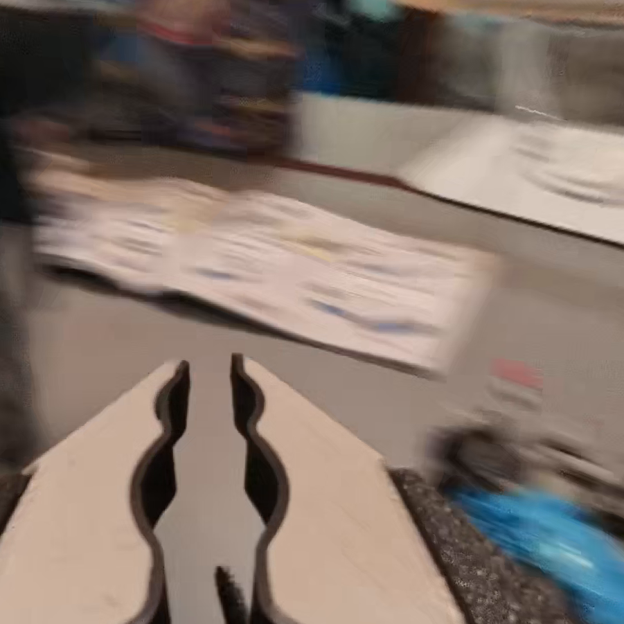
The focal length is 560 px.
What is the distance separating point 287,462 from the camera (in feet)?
0.31

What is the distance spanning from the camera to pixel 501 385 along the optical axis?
0.29 meters

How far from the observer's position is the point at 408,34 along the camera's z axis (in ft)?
6.90

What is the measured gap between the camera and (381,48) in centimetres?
200.1

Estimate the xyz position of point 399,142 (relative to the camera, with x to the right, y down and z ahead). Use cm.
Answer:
(6.7, -13.8, 54.4)

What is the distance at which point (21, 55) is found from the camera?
133 millimetres

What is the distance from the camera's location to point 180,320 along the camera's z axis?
32.7cm

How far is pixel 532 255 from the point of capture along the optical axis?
38.8 cm

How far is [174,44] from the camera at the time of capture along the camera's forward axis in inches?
19.04

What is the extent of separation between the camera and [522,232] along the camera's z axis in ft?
1.35
